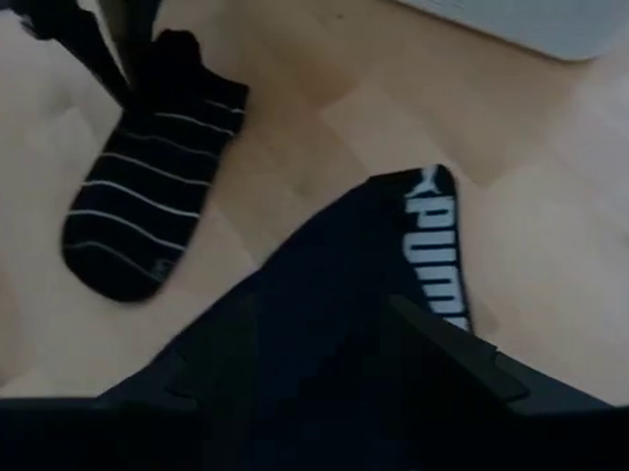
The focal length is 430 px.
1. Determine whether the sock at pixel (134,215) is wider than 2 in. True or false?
True
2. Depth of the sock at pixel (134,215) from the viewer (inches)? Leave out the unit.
9.8
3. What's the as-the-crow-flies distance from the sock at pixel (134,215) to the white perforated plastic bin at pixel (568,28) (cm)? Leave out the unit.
28.9
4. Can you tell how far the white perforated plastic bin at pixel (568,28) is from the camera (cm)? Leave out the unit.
26.1
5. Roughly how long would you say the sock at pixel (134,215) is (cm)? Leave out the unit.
15.7
